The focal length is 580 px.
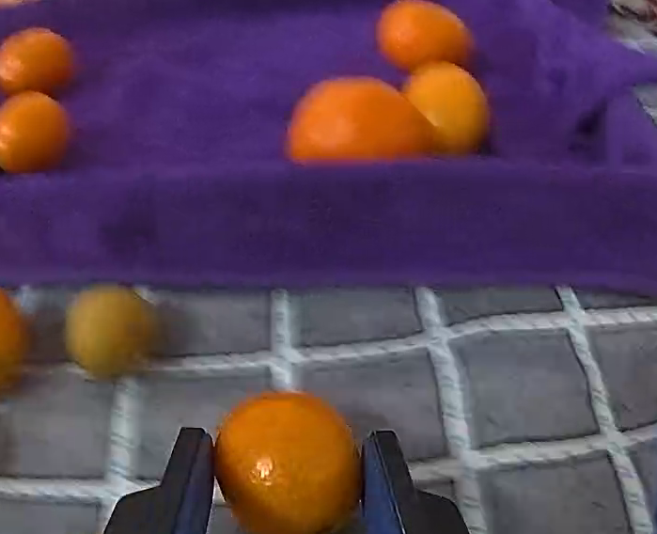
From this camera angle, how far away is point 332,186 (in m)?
0.152

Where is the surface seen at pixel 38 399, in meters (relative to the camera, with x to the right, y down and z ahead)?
(-0.080, 0.036, 0.143)

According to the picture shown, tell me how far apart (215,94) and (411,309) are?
14.2 cm

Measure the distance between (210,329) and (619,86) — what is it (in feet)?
0.538

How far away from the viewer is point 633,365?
145 mm

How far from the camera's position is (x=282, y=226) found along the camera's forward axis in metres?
0.158

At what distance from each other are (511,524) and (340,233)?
0.287ft

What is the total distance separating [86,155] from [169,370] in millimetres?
114

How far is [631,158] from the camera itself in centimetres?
16.7

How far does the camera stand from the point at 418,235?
0.519ft

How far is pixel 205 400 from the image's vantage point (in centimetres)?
14.4

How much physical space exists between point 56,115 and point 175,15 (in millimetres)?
127

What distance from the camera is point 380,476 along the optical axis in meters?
0.100

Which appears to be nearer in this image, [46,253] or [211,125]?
[46,253]

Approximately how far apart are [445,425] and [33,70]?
24.1cm

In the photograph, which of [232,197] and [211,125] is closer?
[232,197]

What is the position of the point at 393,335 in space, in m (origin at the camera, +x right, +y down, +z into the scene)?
(0.018, 0.018, 0.157)

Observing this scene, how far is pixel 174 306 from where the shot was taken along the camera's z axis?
166 mm

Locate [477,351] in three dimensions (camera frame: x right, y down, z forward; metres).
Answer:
(0.040, 0.022, 0.151)

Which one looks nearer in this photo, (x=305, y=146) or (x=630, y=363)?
(x=630, y=363)

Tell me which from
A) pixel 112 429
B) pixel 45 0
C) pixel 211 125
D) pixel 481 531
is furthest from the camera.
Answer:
pixel 45 0

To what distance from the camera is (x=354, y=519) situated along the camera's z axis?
119 mm

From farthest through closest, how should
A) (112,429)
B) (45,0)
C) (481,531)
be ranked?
(45,0) → (112,429) → (481,531)
